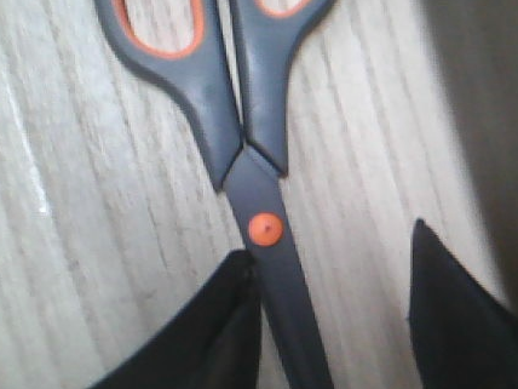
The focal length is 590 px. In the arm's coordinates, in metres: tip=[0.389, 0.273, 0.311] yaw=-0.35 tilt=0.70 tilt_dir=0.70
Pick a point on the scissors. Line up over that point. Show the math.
Scissors: pixel (243, 154)
Where the gripper would land: (271, 286)
Offset right in the image ≈ -0.009 m
Offset up in the image ≈ 0.035 m
Image right, in the arm's axes = (cos(yaw), sin(yaw)) = (cos(-0.35), sin(-0.35)) = (0.939, -0.343)
Image up, in the arm's axes = (-sin(yaw), cos(yaw)) = (0.343, 0.939)
Move = offset right · image right + offset up · image up = -0.009 · (0.939, -0.343) + 0.035 · (0.343, 0.939) = (0.004, 0.036) m
New position = tip + move = (0.389, 0.273) + (0.004, 0.036) = (0.393, 0.309) m
Length of the move = √(0.004² + 0.036²) = 0.036 m
Already lined up (within 0.02 m)? 0.036 ≥ 0.02, so no
